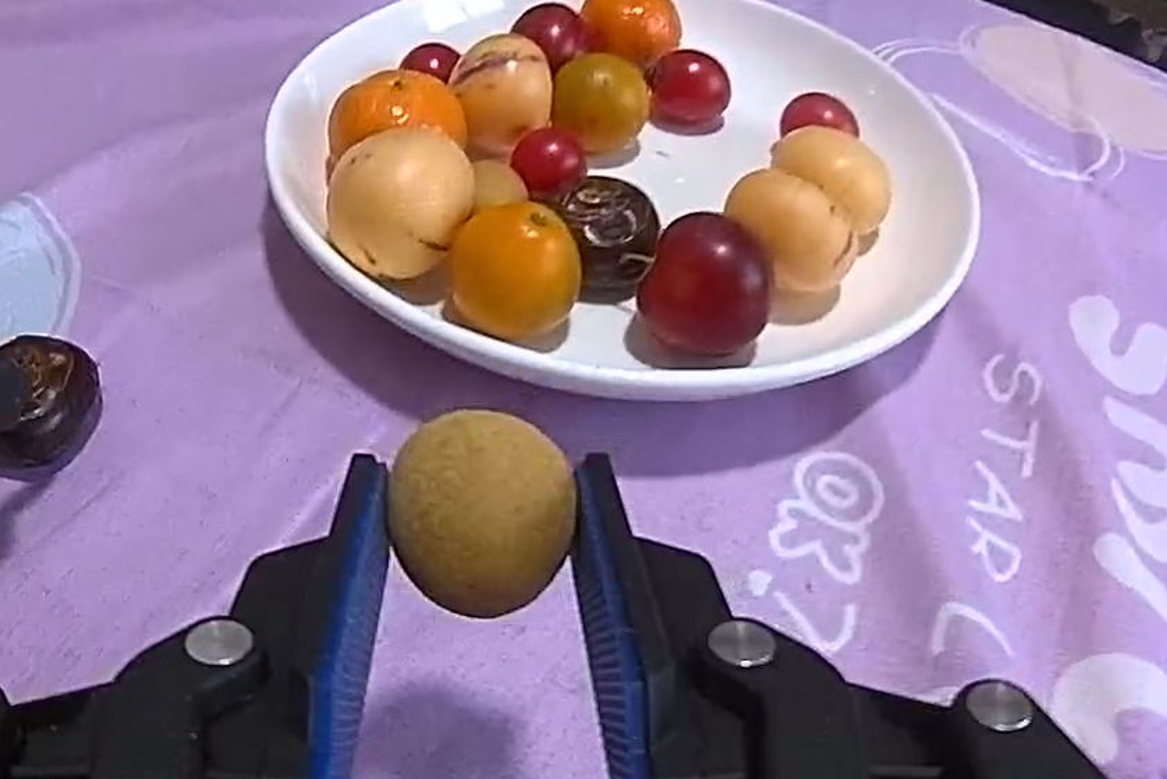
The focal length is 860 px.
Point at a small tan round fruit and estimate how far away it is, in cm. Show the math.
Position in the image: (476, 482)
Edge pixels: (481, 411), (481, 618)
Size in pixels = 618 - 411 = 207 px
Physical size ~ 2.8 cm
Distance = focal length * physical size / size in pixels = 860 * 2.8 / 207 = 11.6 cm
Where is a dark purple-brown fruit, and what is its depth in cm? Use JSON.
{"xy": [609, 218], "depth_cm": 26.0}
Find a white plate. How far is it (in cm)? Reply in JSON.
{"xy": [770, 48], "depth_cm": 36.5}
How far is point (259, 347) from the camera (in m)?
0.263
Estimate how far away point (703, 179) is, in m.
0.316
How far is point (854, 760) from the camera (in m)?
0.057
